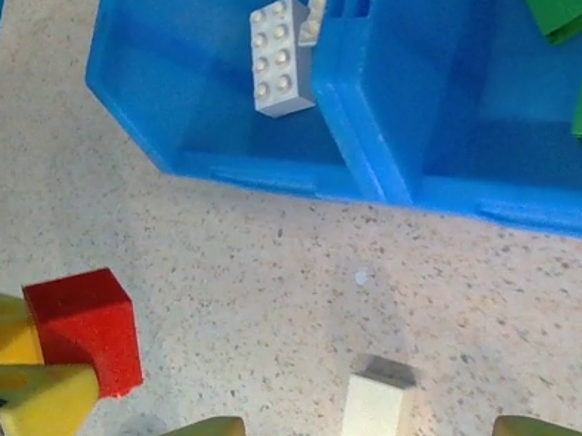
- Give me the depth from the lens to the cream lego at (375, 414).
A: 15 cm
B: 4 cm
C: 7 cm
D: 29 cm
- D
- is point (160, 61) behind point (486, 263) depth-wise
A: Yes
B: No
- A
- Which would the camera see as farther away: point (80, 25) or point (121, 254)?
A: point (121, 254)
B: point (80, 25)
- B
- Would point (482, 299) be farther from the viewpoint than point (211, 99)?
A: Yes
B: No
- B
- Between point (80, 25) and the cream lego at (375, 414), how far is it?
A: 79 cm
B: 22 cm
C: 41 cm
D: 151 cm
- C
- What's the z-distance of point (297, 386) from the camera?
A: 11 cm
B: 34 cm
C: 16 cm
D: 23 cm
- B
